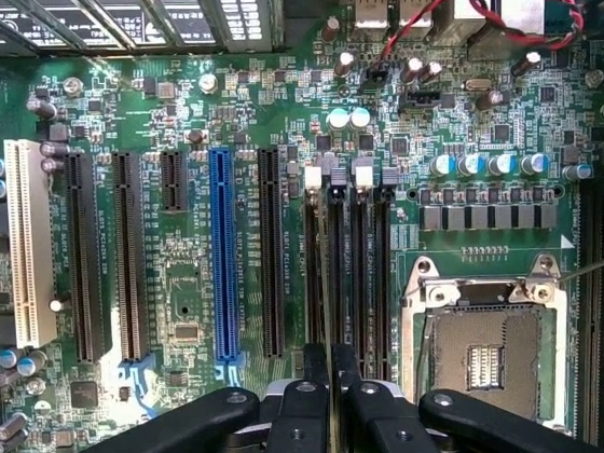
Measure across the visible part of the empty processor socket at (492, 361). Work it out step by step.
Physical size ≈ 5.0 cm
Endpoints: (430, 360), (537, 363)
Size in pixels = sqrt((537 - 430)^2 + (363 - 360)^2) = 107 px
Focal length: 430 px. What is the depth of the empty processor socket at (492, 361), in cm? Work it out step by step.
Depth = focal length * physical size / size in pixels = 430 * 5.0 / 107 = 20.1 cm
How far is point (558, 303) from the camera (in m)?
0.193
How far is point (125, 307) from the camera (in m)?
0.184
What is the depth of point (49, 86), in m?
0.184
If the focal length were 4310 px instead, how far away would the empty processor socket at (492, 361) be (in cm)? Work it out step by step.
Depth = focal length * physical size / size in pixels = 4310 * 5.0 / 107 = 201.4 cm
